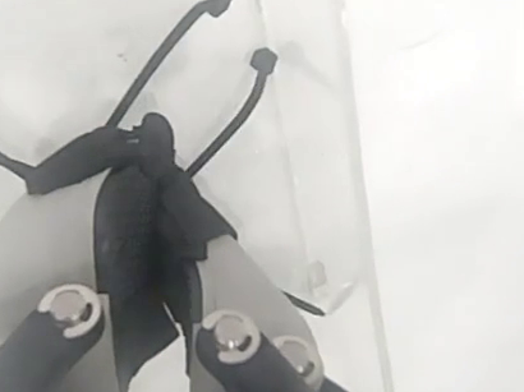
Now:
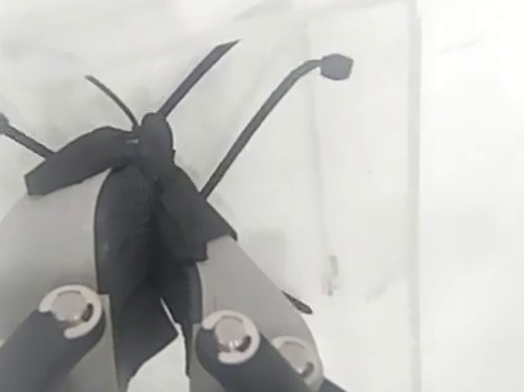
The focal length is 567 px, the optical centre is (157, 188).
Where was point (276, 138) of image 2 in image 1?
[245, 148]
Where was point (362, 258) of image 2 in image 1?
[349, 262]
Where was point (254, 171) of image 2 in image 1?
[227, 182]
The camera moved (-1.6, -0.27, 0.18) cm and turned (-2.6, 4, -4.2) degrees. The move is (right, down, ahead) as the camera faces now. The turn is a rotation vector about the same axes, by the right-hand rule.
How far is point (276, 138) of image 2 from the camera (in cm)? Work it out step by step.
Match in image 1: (245, 148)
Lens distortion: small
With the camera's turn undone = (245, 148) rotated by (2.6, -4, 4.2) degrees = (209, 128)
Parallax in x = 209 - 276 = -67 px
Pixels from centre = 209 - 157 = 52 px
Depth = (focal length * move right - pixels from centre * move ahead) / parallax = (567 * (-1.6) - 52 * 0.18) / (-67) = (-907.2 - 9.36) / (-67) = -916.56 / (-67) = 13.7 cm
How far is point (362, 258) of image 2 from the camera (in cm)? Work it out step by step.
Match in image 1: (349, 262)
Lens distortion: small
With the camera's turn undone = (349, 262) rotated by (2.6, -4, 4.2) degrees = (300, 247)
Parallax in x = 300 - 362 = -62 px
Pixels from centre = 300 - 157 = 143 px
Depth = (focal length * move right - pixels from centre * move ahead) / parallax = (567 * (-1.6) - 143 * 0.18) / (-62) = (-907.2 - 25.74) / (-62) = -932.94 / (-62) = 15.0 cm
